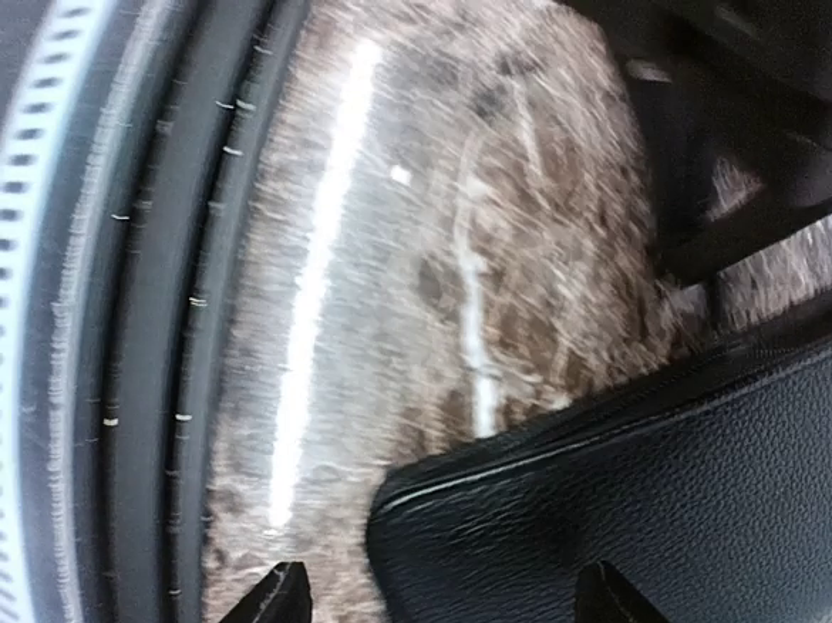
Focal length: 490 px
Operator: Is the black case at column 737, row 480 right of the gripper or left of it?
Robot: right
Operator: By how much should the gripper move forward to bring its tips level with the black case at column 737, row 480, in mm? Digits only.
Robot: 29
